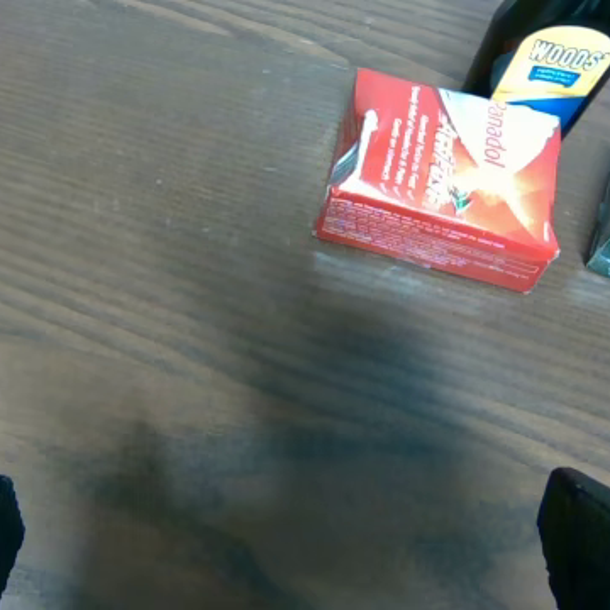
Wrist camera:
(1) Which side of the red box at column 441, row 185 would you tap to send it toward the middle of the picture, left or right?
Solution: right
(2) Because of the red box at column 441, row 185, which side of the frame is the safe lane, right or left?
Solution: left
